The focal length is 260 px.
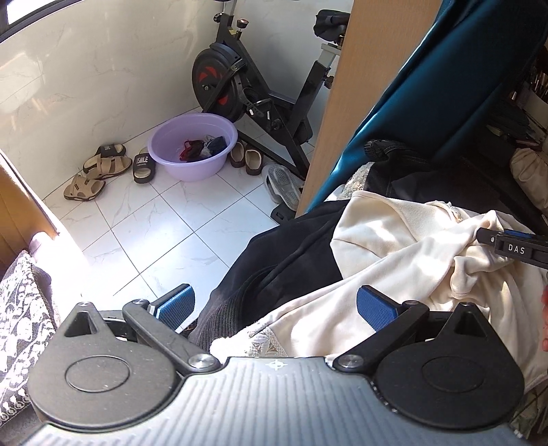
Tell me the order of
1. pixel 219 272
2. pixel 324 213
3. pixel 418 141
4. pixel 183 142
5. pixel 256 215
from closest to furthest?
pixel 324 213
pixel 418 141
pixel 219 272
pixel 256 215
pixel 183 142

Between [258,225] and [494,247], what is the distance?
3.131 feet

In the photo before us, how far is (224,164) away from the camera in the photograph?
129.9 centimetres

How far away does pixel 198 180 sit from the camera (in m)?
1.217

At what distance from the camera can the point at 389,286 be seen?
0.898 ft

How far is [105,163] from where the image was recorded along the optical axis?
1148 millimetres

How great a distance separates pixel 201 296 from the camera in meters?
0.917

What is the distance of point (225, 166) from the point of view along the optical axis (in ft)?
4.241

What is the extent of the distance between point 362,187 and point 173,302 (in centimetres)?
44.6

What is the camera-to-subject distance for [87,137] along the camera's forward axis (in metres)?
1.124

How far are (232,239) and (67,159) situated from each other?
1134mm

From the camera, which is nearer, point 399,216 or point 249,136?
point 399,216

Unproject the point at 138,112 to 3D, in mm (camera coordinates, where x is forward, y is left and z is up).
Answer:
(1290, 837, 690)

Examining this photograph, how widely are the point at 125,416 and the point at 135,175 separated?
1.340 meters

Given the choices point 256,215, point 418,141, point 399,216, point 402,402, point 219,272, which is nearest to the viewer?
point 402,402

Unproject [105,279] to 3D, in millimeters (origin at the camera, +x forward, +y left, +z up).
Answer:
(883, 714, -226)

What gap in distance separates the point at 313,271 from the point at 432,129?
371 mm

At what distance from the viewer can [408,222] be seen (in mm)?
318

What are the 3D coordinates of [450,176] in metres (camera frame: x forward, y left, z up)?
(0.447, -0.374, 0.105)

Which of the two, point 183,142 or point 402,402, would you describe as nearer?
point 402,402

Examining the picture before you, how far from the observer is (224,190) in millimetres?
1207

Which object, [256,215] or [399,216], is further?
[256,215]

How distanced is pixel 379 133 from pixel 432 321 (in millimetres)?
478
